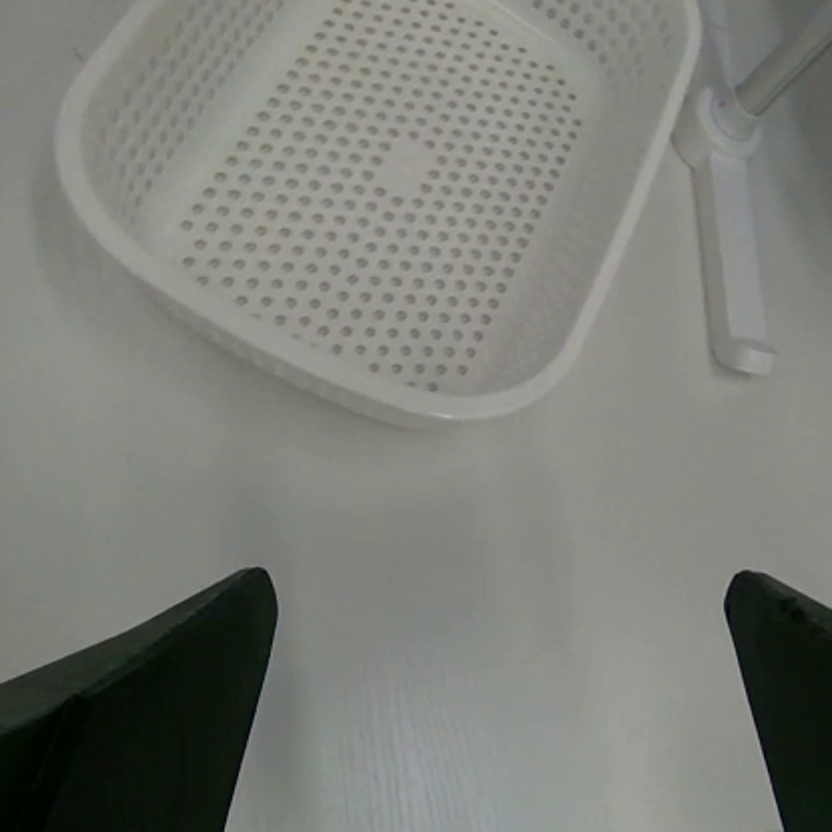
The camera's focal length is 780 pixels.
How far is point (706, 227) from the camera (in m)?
0.510
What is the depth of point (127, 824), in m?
0.091
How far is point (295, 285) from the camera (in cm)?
39.8
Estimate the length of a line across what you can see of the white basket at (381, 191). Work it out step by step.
Real span ≈ 24.8 cm
Edge pixels: (77, 210), (638, 210)
Span in the image = 638 - 77 = 561 px
